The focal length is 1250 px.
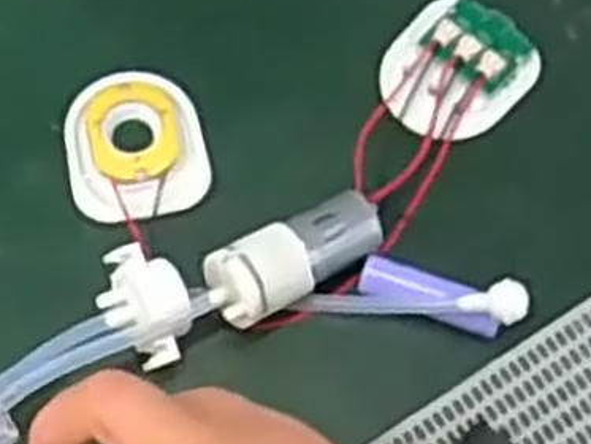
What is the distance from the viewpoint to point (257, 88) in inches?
18.52

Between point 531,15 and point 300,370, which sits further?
point 531,15

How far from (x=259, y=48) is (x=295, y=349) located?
121 mm

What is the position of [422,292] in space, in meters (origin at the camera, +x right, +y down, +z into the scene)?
(0.043, 0.024, 0.423)

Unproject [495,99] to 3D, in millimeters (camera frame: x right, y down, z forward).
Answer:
(74, -45, 467)

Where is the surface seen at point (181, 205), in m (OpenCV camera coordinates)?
(-0.041, -0.006, 0.442)

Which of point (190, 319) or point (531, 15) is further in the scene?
point (531, 15)

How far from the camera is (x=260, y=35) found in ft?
1.58

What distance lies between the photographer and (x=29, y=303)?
0.44 meters

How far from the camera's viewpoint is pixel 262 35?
0.48 m

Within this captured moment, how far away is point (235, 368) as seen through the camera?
0.43 metres

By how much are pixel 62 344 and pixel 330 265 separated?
9.3 cm

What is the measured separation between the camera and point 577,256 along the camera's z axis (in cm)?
44.7

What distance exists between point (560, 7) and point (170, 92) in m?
0.16

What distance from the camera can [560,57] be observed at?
0.48 metres

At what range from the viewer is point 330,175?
451 millimetres

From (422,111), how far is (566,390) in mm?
114

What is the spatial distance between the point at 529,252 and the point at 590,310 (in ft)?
0.10

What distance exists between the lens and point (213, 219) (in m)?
0.44

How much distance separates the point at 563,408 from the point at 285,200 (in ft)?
0.39
